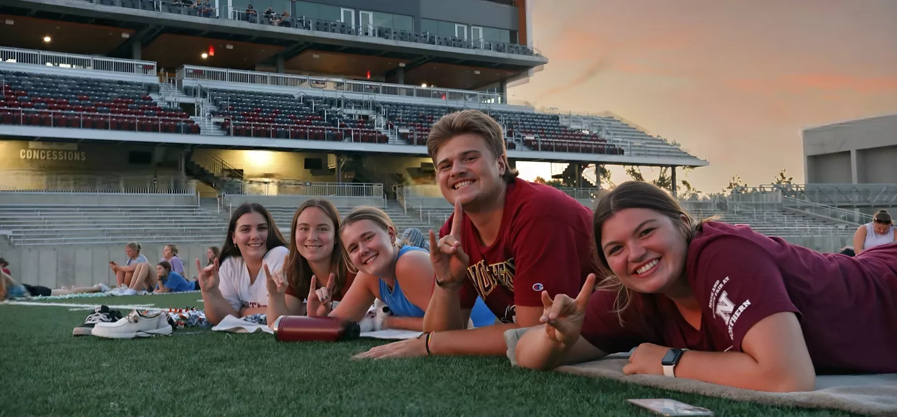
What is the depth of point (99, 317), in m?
5.754
